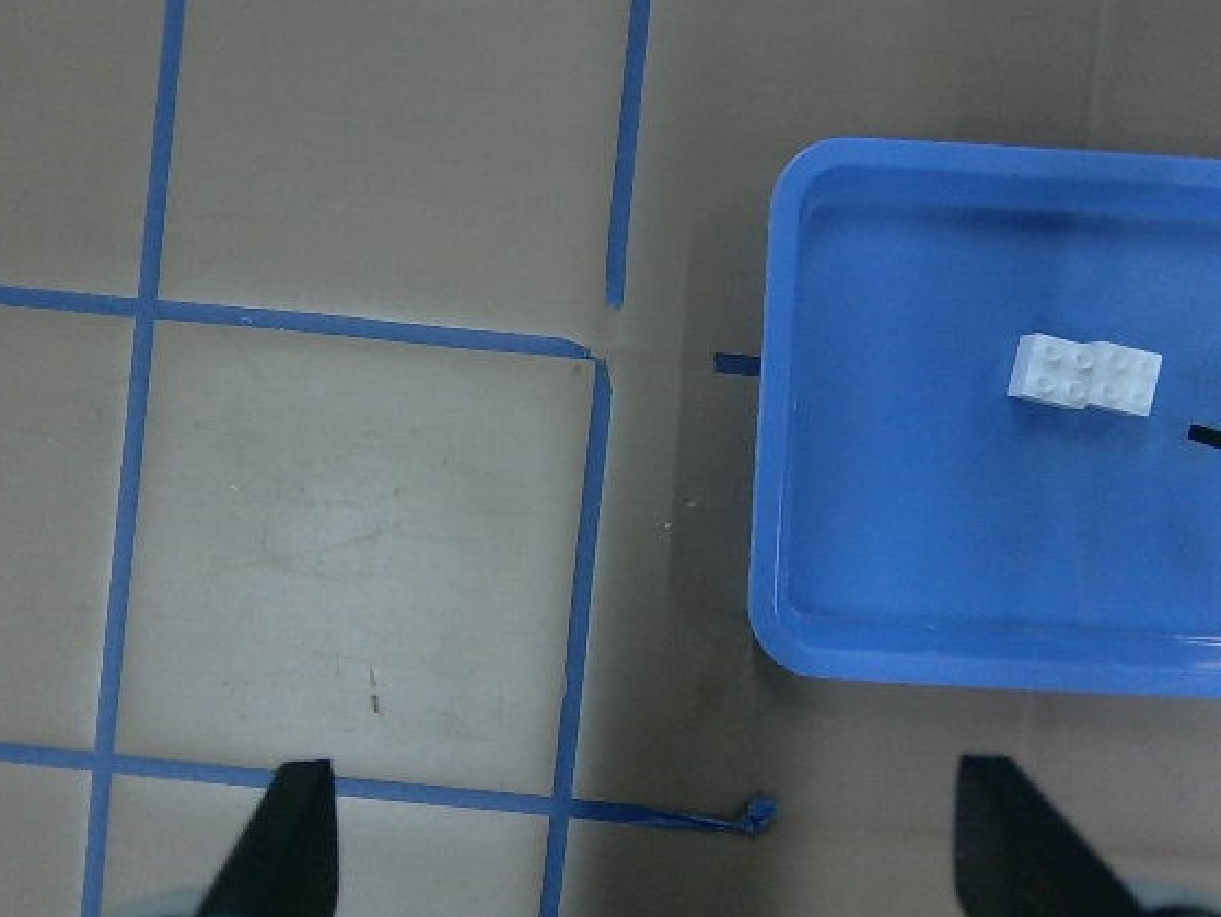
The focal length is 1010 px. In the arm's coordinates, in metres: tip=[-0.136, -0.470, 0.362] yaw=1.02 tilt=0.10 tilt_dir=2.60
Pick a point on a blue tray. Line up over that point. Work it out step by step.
Blue tray: at (957, 532)
Spot straight below the gripper: (598, 508)
Gap right in the picture ~ 0.186 m
Gap up in the picture ~ -0.015 m
Picture right, in the arm's axes = (cos(yaw), sin(yaw)) = (cos(1.02), sin(1.02)) = (0.523, 0.852)
Picture up, in the arm's axes = (-sin(yaw), cos(yaw)) = (-0.852, 0.523)
Move = gap right * picture right + gap up * picture up = 0.186 * (0.523, 0.852) + (-0.015) * (-0.852, 0.523) = (0.110, 0.151) m
Goal = tip + move = (-0.136, -0.470) + (0.110, 0.151) = (-0.026, -0.319) m
Length of the move = sqrt(0.110**2 + 0.151**2) = 0.187 m
Lined up to begin with (within 0.02 m)? 0.187 >= 0.02, so no
